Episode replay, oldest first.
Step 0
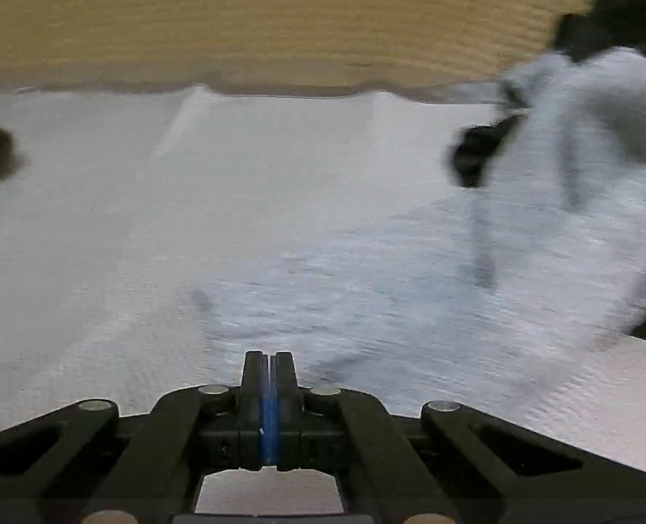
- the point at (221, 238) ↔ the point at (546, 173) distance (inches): 8
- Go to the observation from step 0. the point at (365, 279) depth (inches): 12
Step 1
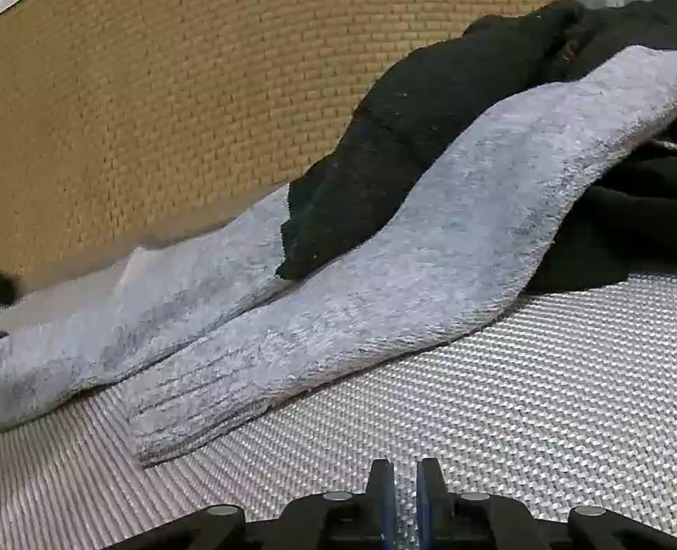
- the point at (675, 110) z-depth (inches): 9
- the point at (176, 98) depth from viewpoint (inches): 24
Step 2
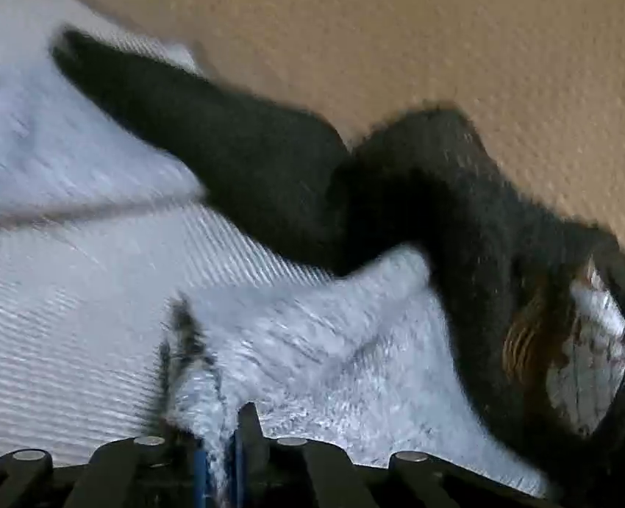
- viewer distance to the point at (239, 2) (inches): 19
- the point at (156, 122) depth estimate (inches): 12
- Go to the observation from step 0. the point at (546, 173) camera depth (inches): 13
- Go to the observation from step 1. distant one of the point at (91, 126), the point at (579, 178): point at (91, 126)
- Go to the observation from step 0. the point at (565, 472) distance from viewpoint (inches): 3
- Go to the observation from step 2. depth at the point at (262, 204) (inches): 12
